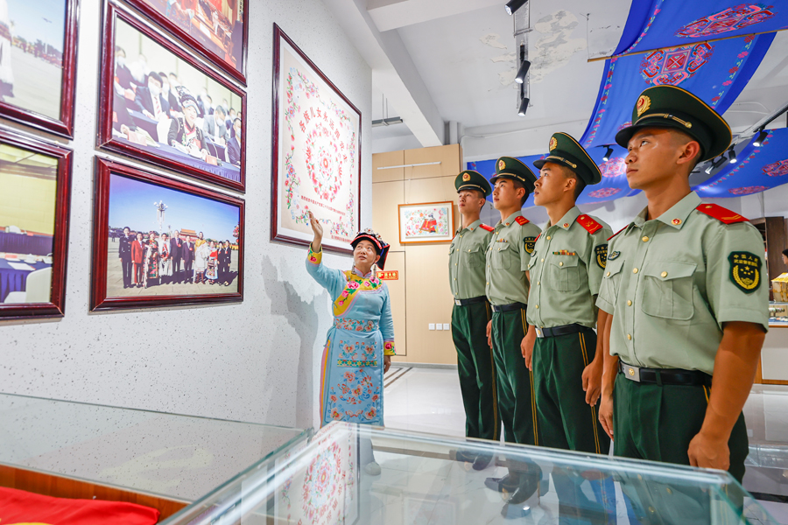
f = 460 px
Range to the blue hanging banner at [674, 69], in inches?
121.7 in

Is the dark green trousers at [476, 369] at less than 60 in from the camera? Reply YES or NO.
NO

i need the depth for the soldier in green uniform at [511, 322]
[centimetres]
245.0 cm

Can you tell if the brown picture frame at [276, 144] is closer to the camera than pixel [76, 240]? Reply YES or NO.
NO

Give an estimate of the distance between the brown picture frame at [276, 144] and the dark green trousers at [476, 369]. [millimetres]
1722 mm

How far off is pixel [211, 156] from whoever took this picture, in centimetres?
189.8 cm

